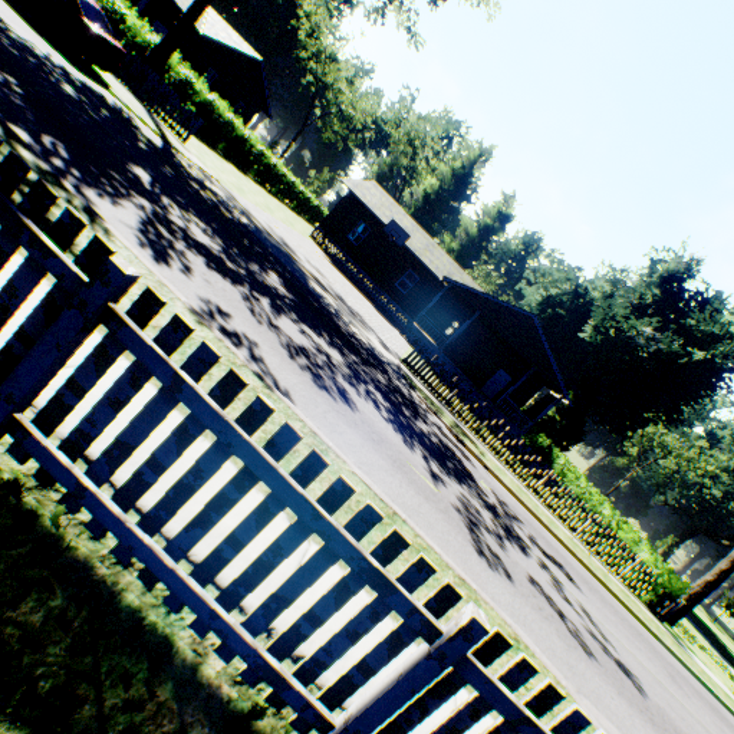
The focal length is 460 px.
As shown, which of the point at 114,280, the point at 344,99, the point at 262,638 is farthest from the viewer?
the point at 344,99

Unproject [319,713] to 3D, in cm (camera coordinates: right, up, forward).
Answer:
(-25, -186, 247)

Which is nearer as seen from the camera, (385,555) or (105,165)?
(385,555)

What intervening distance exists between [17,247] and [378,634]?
3.56 meters

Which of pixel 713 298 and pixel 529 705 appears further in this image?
pixel 713 298

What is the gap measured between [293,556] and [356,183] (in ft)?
113

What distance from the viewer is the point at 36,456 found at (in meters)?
2.54

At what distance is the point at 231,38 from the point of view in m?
33.5

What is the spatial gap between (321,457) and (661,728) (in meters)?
9.33

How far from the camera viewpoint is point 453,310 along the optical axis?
110 ft

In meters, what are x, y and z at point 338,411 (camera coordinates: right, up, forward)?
(-0.45, -0.75, 7.71)

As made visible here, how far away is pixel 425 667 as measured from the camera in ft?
7.56

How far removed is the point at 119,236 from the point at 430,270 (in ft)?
91.0

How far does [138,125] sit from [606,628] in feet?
61.2

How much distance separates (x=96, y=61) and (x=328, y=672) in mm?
18396

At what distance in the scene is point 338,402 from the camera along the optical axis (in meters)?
8.07

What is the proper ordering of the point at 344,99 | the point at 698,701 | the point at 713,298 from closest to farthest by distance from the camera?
1. the point at 698,701
2. the point at 713,298
3. the point at 344,99

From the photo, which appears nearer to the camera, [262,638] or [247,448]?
[247,448]

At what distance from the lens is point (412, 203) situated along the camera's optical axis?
63.7m

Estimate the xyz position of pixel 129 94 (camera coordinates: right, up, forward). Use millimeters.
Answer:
(-8808, 10217, 17956)

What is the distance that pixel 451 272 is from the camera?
35388 millimetres

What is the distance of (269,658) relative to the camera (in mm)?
2489

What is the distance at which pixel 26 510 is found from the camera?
251cm
